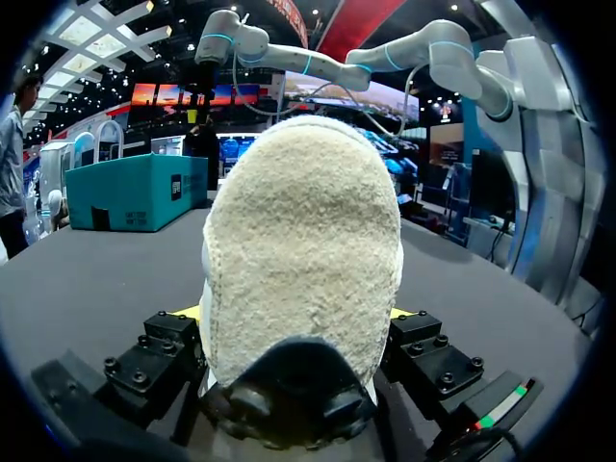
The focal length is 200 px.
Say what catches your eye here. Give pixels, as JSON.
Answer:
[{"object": "dark table", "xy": [88, 279]}, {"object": "teal shoebox", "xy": [126, 192]}]

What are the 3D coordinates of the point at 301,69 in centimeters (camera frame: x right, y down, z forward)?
(-0.1, -53.6, 52.4)

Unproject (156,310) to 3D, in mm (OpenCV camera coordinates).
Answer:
(-123, 67, 130)

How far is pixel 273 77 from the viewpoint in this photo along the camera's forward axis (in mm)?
4180

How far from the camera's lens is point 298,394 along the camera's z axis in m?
0.04

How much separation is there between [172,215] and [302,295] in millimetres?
426

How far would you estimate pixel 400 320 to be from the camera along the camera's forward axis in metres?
0.07

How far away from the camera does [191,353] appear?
0.201 feet

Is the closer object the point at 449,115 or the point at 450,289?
the point at 450,289

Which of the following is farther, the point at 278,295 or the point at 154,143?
the point at 154,143

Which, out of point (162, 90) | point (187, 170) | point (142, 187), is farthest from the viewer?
point (162, 90)

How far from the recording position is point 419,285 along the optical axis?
203 millimetres

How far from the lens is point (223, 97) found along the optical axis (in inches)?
160.72

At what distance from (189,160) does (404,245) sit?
51.6cm

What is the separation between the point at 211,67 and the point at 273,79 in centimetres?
522.0

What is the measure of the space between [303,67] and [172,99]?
555.7 centimetres

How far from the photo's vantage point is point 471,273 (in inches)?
8.81

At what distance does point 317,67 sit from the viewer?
51.6 centimetres
